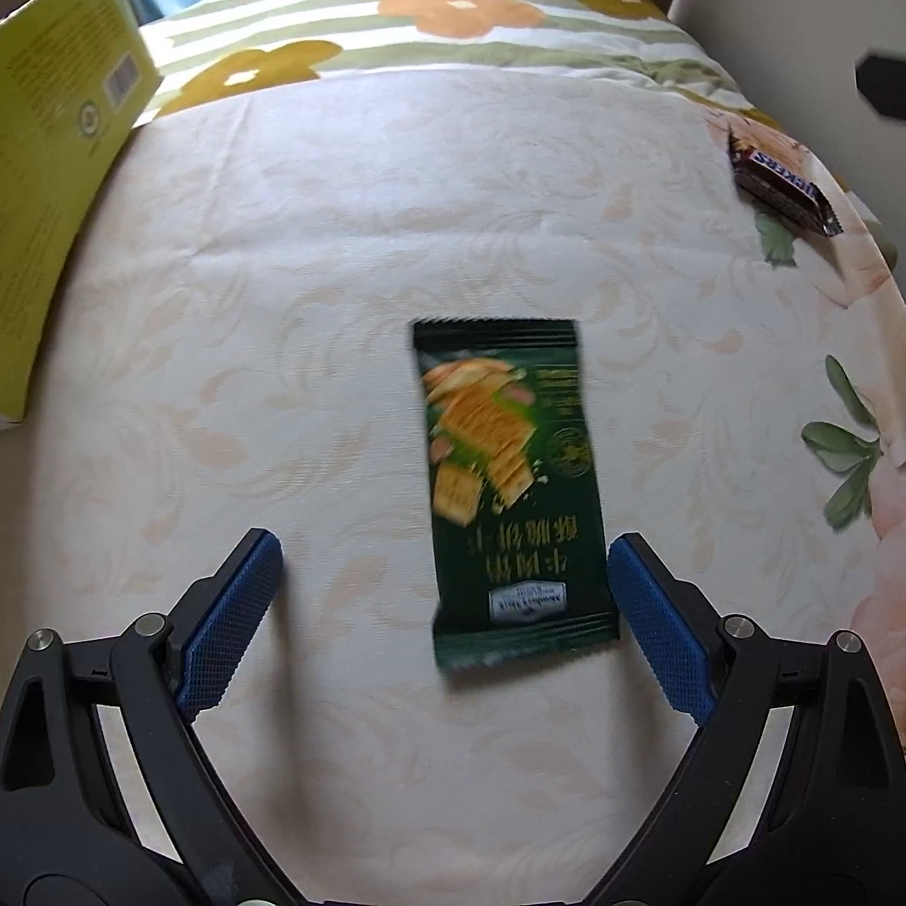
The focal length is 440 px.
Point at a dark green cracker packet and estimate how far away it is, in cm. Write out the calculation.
Position in the image: (515, 502)
Edge pixels: (430, 495), (596, 484)
Apparent size = sqrt((596 - 430)^2 + (495 - 484)^2) = 166 px
True size: about 5.0 cm
Depth = focal length * true size / apparent size = 440 * 5.0 / 166 = 13.3 cm
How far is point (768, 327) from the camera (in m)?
0.153
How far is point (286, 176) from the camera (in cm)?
16.7
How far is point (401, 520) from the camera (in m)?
0.126
